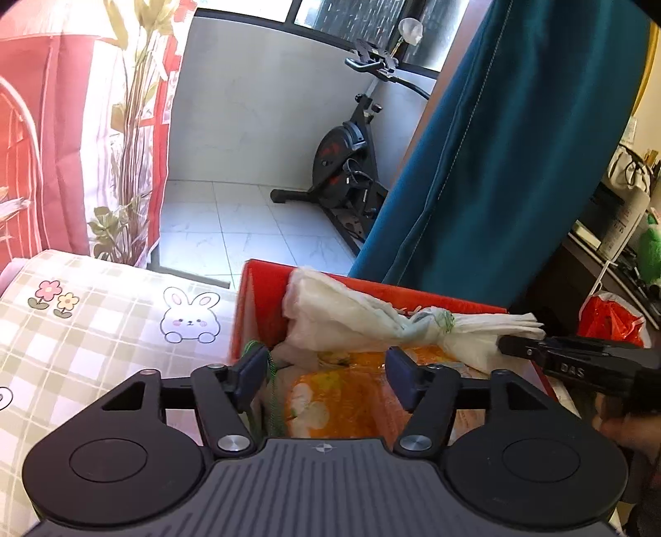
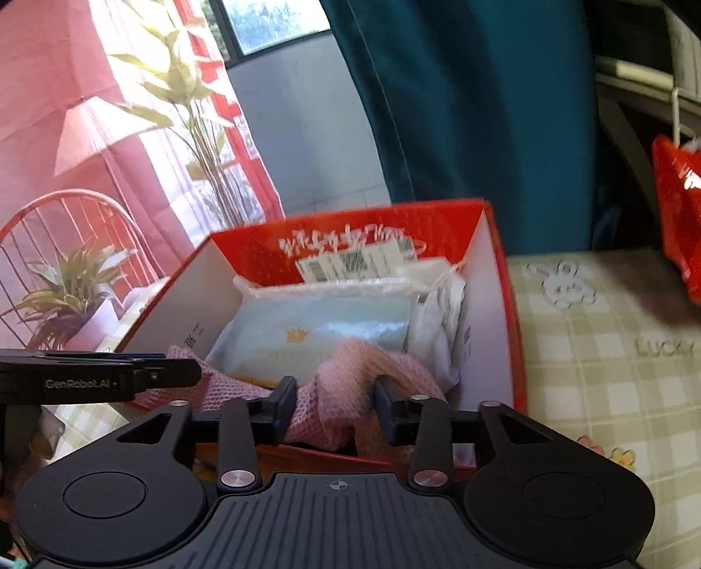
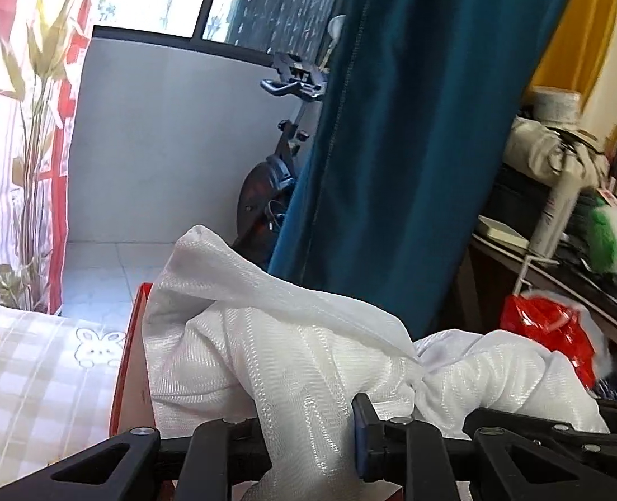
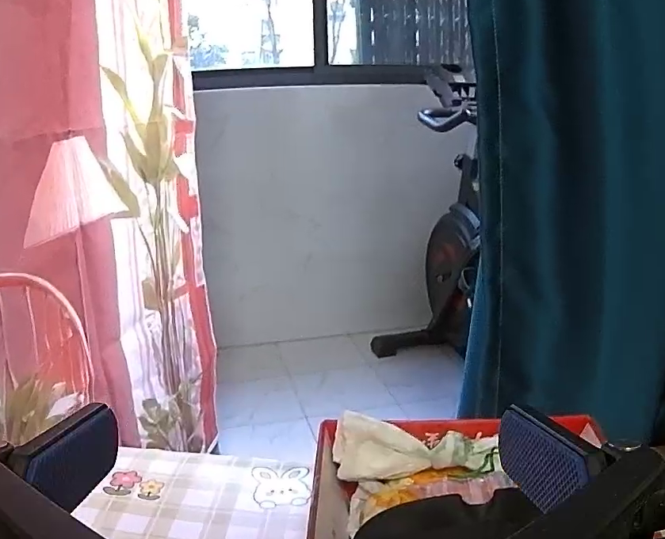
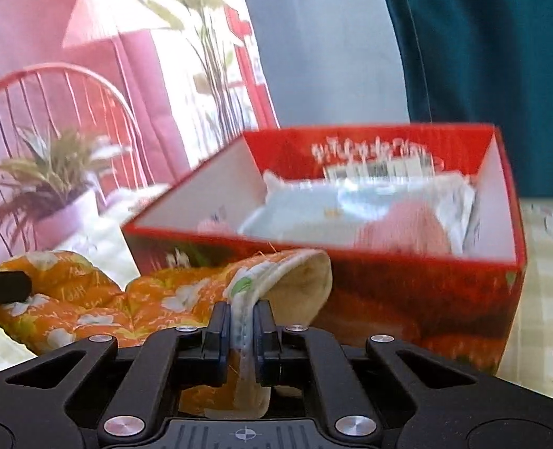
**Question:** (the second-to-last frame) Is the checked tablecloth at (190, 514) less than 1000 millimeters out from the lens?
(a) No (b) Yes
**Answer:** b

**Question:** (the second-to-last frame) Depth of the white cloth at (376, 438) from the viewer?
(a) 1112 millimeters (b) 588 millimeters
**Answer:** b

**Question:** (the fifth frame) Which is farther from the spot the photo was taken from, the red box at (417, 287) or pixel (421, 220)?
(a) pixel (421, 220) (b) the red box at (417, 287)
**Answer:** a

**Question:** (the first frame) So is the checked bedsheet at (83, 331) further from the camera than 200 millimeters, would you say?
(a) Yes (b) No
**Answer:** a

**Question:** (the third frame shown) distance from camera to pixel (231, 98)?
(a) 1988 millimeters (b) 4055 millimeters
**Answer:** a

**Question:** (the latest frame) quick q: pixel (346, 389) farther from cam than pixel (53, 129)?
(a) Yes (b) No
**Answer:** b

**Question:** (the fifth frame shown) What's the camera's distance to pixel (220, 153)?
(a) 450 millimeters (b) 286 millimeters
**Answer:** a

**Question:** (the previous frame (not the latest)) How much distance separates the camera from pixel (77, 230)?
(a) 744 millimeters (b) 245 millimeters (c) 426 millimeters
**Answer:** a

